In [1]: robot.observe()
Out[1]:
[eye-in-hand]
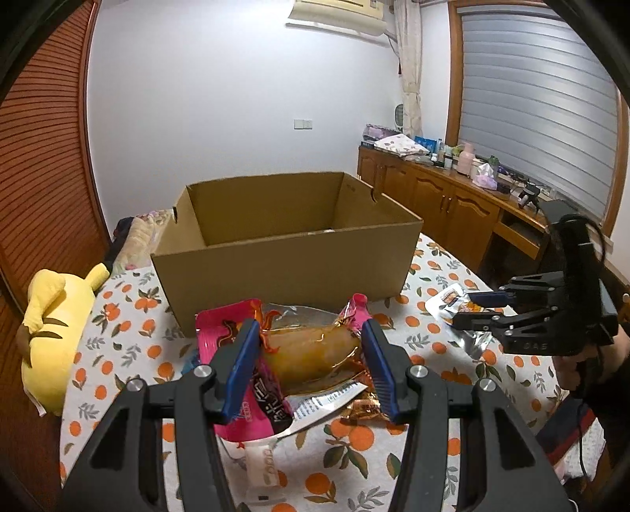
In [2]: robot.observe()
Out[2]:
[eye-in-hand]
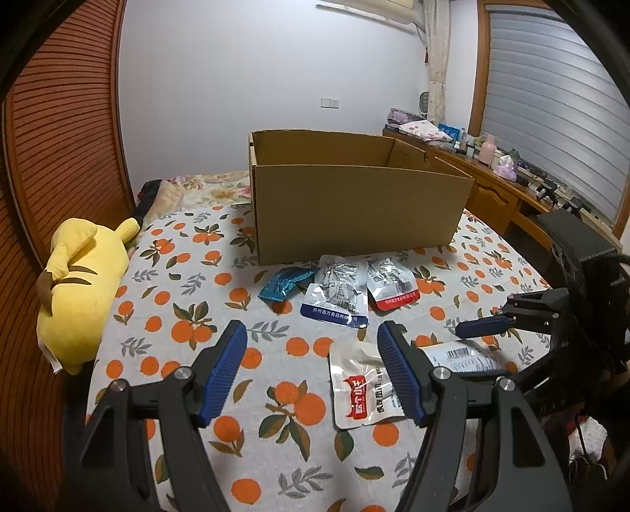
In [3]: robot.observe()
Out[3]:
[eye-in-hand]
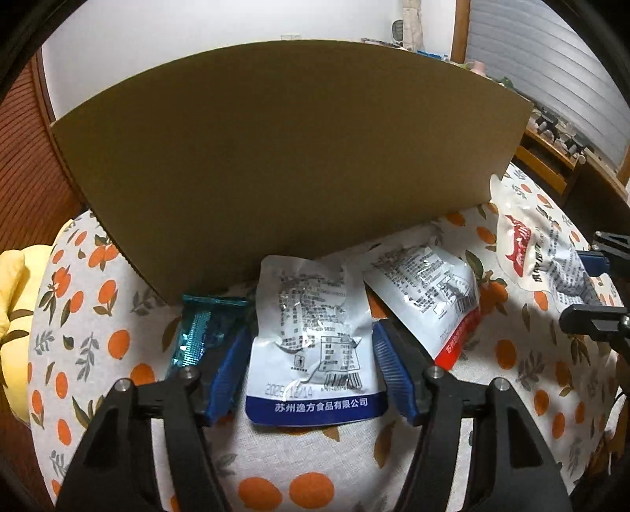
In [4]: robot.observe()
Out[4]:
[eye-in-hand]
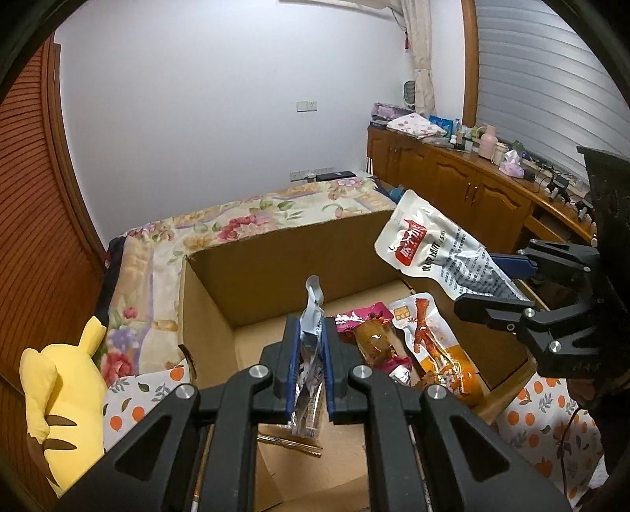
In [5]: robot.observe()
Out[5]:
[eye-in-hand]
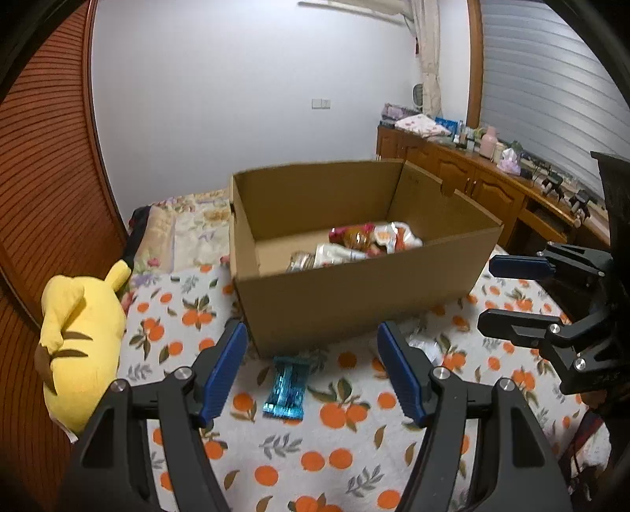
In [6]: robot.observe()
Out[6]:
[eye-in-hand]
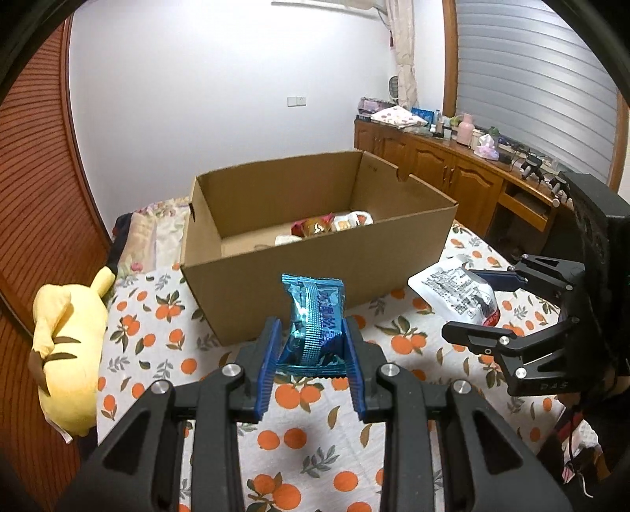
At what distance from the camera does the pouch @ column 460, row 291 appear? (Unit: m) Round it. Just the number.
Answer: 0.17
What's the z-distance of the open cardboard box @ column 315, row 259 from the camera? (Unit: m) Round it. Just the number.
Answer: 0.21
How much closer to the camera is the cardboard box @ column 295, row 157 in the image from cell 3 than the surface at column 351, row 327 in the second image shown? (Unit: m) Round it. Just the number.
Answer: 0.14
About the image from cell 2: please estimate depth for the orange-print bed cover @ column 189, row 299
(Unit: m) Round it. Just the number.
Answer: 0.23
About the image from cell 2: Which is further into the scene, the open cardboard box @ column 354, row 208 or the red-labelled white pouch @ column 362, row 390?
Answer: open cardboard box
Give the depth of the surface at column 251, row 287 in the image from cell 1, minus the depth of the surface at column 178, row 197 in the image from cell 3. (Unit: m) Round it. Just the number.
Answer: 0.16
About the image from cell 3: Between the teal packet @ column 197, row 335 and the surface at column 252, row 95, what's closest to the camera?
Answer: surface at column 252, row 95
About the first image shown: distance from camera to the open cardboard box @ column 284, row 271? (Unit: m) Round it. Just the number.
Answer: 0.24
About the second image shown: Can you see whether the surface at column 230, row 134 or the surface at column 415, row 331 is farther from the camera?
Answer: surface at column 230, row 134
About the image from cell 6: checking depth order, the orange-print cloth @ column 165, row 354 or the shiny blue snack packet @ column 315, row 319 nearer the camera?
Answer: shiny blue snack packet
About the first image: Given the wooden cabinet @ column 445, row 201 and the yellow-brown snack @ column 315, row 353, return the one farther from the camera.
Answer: wooden cabinet
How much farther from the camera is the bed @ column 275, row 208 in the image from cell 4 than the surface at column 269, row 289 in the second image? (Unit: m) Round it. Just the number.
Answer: 0.89
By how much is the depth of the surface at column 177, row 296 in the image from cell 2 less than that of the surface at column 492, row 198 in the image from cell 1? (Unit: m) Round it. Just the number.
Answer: 0.80
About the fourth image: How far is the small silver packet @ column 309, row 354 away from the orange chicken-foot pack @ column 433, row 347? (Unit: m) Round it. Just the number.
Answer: 0.20
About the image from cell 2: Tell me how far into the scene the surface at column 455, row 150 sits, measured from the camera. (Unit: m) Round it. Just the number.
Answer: 1.50
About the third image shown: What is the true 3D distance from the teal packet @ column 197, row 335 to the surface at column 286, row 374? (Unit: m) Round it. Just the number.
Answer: 0.05
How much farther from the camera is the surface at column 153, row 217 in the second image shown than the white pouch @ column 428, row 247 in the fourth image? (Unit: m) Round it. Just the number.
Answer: 0.55
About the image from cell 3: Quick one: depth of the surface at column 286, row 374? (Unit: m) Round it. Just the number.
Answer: 0.10
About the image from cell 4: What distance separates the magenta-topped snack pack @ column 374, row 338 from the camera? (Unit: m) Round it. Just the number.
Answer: 0.25
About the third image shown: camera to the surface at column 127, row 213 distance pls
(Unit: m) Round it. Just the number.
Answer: 0.07
